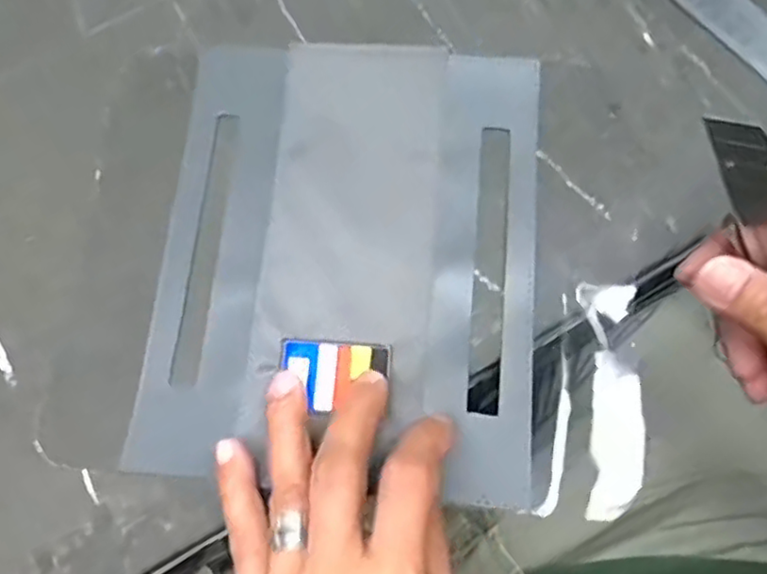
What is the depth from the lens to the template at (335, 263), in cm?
32.0
